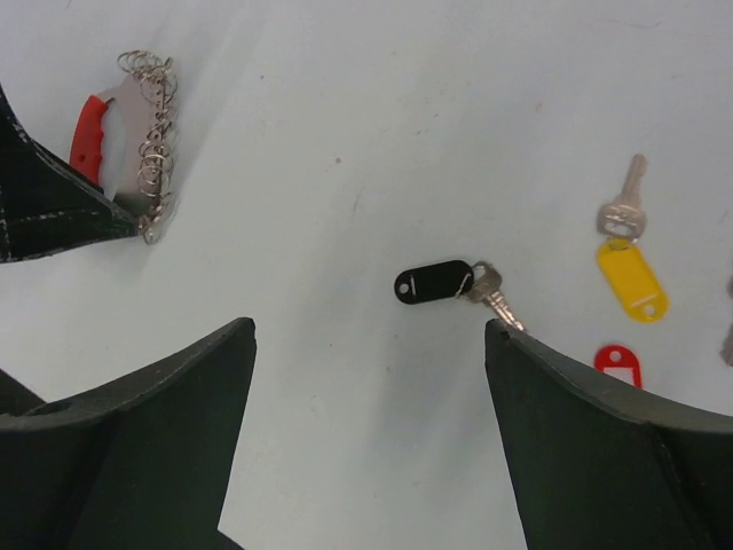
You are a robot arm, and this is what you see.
If the gripper were lined up over the black key @ x=449, y=280 but meant to reach the red key @ x=616, y=361, which way should it shift in the image, right or left?
Answer:
Right
If someone meant to list the black key @ x=449, y=280 and the yellow key @ x=630, y=275 from right to left but mistakenly went left to right, which would they name first, the black key @ x=449, y=280 or the yellow key @ x=630, y=275?
Answer:
The black key
